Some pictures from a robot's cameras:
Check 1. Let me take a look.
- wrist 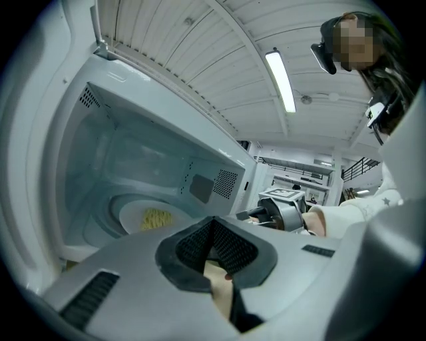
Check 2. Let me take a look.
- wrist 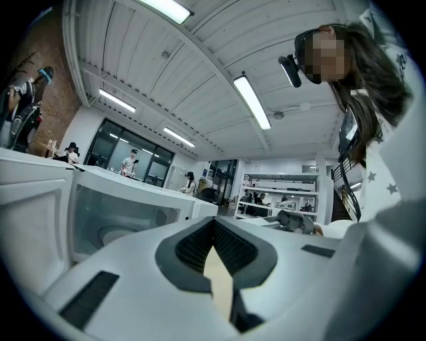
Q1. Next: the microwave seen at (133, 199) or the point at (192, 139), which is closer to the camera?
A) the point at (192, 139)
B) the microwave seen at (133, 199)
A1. B

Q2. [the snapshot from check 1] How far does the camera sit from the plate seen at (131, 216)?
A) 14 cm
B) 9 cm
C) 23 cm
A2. A

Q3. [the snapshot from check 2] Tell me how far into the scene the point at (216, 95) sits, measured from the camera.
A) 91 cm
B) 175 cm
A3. B

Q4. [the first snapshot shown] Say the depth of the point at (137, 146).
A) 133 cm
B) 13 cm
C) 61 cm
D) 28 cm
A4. D

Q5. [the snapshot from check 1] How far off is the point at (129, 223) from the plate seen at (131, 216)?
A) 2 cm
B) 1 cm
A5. A

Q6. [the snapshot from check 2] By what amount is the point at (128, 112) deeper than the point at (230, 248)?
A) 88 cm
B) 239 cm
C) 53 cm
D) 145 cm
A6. B

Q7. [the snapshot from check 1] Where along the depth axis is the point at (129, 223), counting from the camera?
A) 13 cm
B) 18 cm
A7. A

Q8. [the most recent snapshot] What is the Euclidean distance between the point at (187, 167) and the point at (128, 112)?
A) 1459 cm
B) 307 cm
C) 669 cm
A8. B

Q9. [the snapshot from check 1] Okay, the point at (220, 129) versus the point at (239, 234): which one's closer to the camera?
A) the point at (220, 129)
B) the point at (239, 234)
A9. B

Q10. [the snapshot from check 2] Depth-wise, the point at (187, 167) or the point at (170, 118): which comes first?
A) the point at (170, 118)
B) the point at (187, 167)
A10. A

